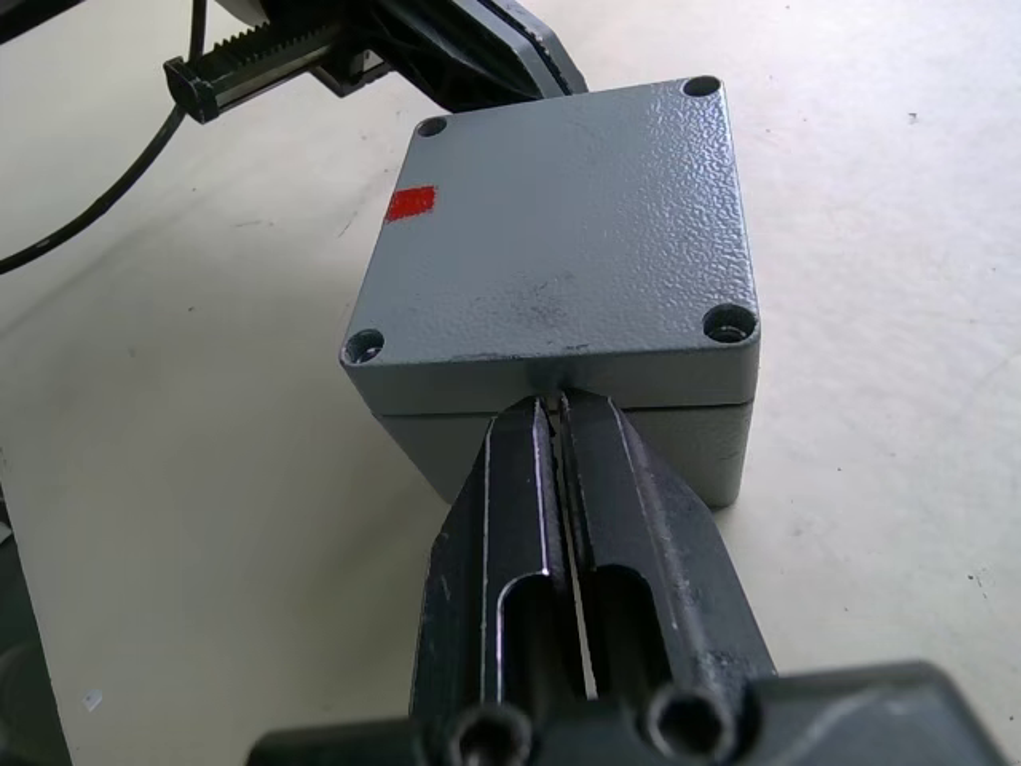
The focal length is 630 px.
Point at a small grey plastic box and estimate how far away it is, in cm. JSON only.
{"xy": [562, 248], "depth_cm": 10.8}
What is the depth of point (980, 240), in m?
0.165
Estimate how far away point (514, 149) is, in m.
0.128
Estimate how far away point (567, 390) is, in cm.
10.0
